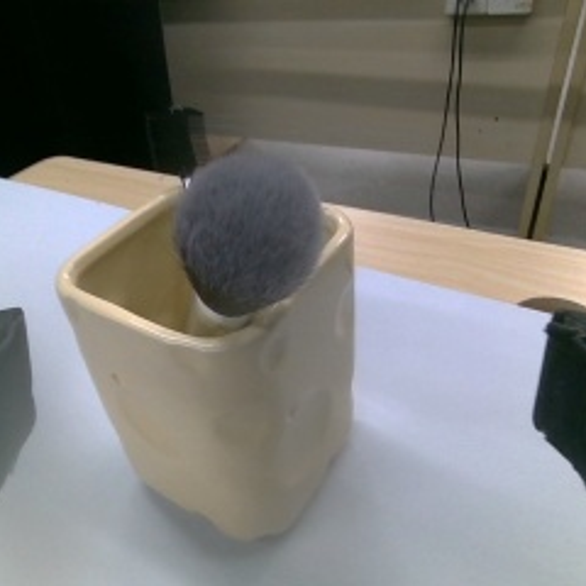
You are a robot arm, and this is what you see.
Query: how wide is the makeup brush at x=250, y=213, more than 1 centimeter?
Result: yes
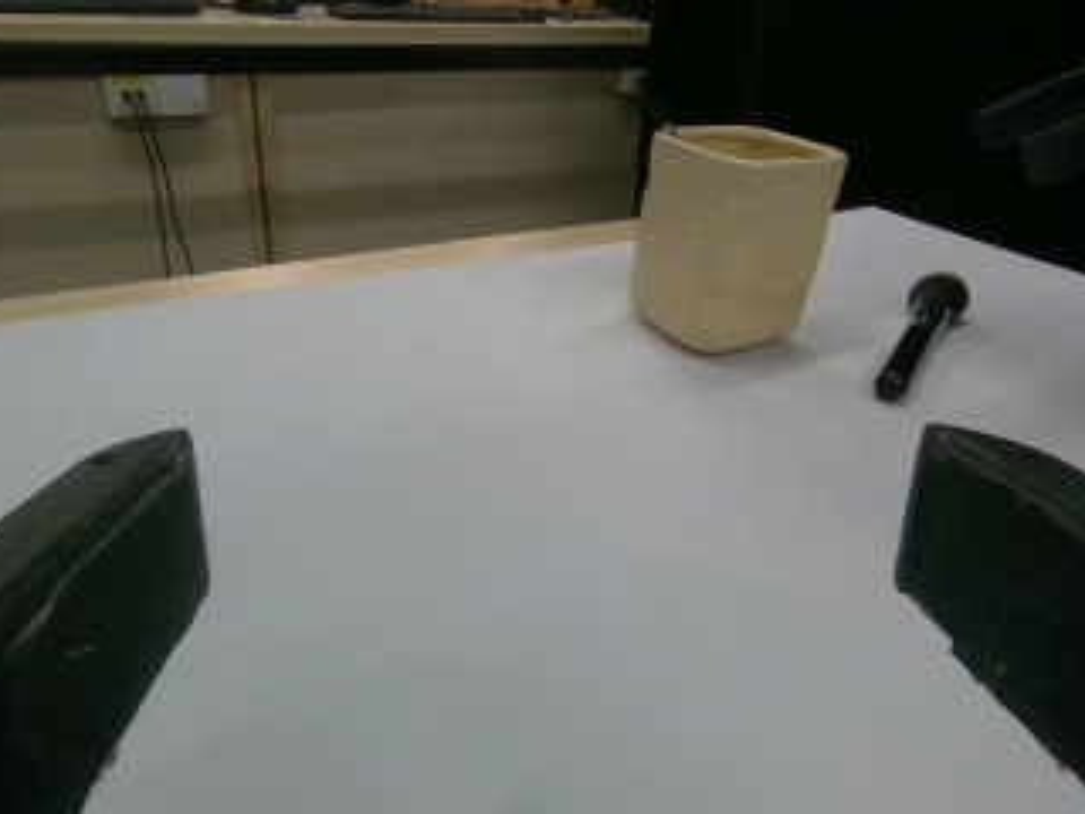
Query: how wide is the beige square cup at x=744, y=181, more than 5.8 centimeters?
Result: yes
